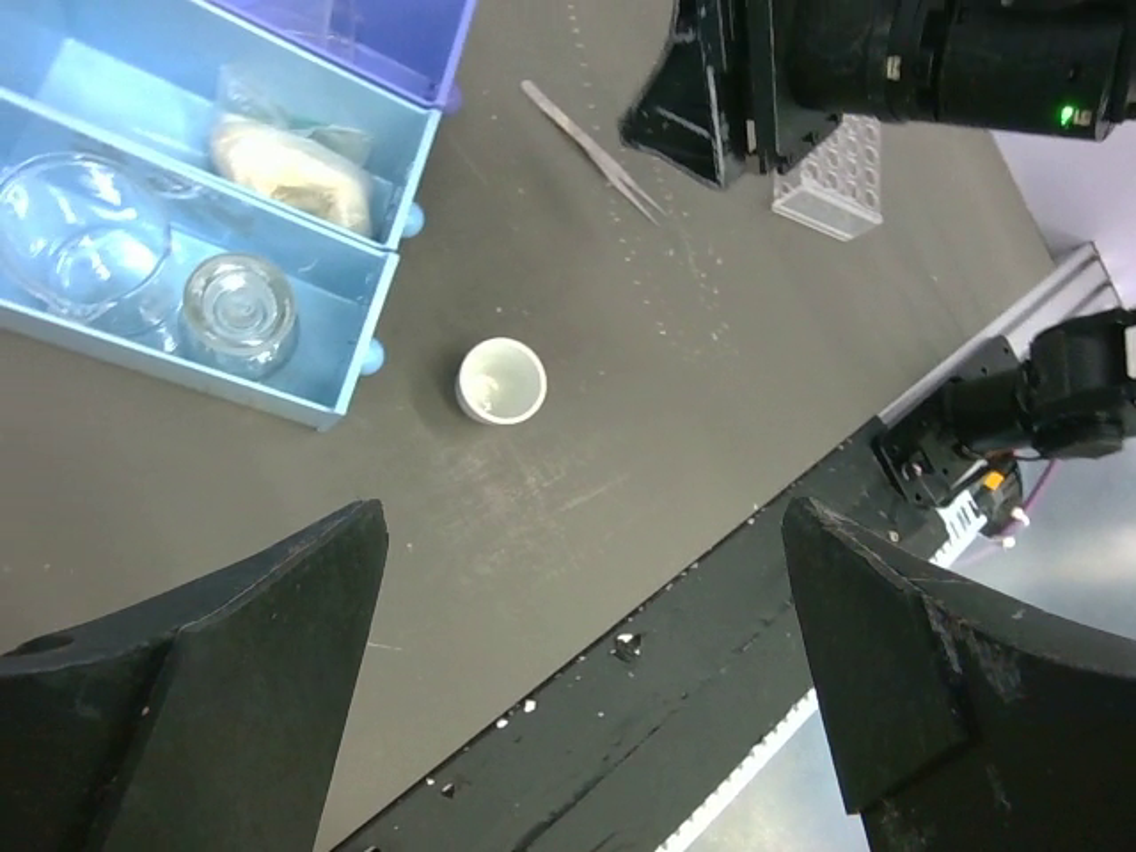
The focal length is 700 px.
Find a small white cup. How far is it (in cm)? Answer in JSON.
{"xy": [503, 380], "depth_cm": 38.1}
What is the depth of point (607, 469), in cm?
41.7
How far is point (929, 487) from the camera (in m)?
0.526
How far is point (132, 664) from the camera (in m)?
0.067
